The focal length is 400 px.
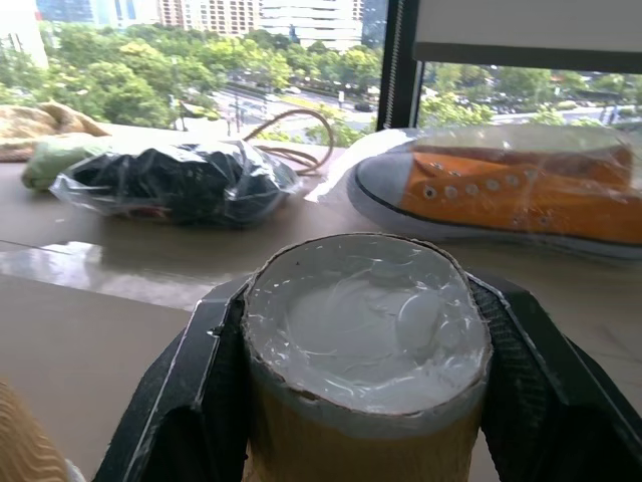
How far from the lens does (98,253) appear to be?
1.041ft

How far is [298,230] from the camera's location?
342 millimetres

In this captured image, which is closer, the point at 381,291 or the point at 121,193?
the point at 381,291

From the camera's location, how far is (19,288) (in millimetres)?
273

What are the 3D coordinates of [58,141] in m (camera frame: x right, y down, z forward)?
(-0.285, -0.112, 0.432)

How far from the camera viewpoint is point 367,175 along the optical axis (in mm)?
347

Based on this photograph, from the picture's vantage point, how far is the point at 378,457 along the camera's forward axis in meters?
0.060

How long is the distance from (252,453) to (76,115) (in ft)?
1.953

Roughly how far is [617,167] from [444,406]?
1.004ft

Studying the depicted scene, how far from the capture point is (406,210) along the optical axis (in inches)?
12.89

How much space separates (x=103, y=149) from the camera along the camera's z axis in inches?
16.86

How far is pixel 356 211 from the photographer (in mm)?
359

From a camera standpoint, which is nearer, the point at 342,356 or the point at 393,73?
the point at 342,356

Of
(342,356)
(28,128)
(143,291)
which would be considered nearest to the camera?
(342,356)

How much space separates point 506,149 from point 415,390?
0.306 metres

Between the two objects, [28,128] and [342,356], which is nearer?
[342,356]

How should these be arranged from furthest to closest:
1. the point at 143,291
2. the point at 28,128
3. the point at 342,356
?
the point at 28,128, the point at 143,291, the point at 342,356

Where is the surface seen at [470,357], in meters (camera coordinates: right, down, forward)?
(0.026, 0.019, 0.067)

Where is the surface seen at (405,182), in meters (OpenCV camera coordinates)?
(0.072, -0.049, 0.326)

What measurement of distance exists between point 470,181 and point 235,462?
28.8 centimetres

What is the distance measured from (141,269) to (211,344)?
0.256 meters

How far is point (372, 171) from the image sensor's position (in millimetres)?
346

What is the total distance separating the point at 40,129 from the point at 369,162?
459 millimetres
